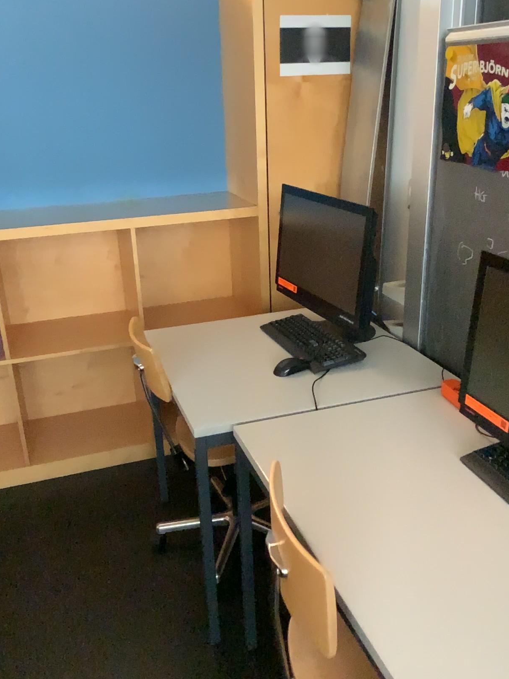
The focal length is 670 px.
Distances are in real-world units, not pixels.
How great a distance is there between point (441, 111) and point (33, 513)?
2.05 metres

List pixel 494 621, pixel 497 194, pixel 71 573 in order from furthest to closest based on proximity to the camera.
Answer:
pixel 71 573, pixel 497 194, pixel 494 621

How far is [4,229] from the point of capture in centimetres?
258

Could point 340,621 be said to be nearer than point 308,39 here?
Yes

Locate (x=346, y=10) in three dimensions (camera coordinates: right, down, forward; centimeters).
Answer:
(35, -126, 260)

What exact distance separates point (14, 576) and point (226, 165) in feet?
6.17

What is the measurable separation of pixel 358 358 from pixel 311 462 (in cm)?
63

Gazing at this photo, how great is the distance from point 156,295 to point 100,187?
0.56 meters

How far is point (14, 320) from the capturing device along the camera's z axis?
9.93 feet

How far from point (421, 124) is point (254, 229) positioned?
0.79 m

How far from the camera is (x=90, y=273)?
310 centimetres

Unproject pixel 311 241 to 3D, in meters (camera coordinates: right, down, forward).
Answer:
(0.19, -0.33, 2.26)

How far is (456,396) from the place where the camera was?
1.85 meters

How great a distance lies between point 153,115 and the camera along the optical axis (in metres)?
2.94

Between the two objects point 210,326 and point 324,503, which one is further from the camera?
point 210,326

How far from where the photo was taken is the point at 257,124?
2.65m

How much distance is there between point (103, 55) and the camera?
2797 millimetres

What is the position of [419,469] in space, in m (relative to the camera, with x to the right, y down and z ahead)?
(0.37, 0.29, 1.51)

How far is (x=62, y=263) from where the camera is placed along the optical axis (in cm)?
303

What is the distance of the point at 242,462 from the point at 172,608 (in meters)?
0.68

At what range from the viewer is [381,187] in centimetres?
268

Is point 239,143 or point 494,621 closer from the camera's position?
point 494,621

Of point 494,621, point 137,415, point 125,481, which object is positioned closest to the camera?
point 494,621
